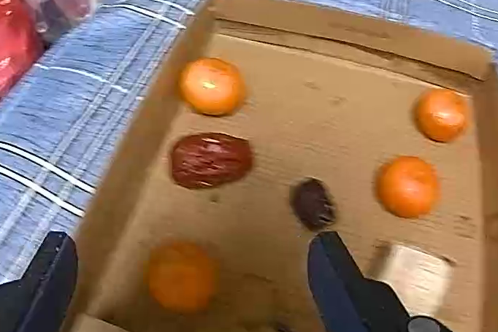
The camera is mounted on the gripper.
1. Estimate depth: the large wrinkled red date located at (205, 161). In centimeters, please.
roughly 22.5 cm
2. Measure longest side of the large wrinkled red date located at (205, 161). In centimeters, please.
roughly 4.2 cm
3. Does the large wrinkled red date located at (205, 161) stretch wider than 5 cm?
no
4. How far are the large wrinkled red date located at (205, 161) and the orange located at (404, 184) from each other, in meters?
roughly 0.103 m
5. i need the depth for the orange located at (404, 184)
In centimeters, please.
roughly 20.9 cm
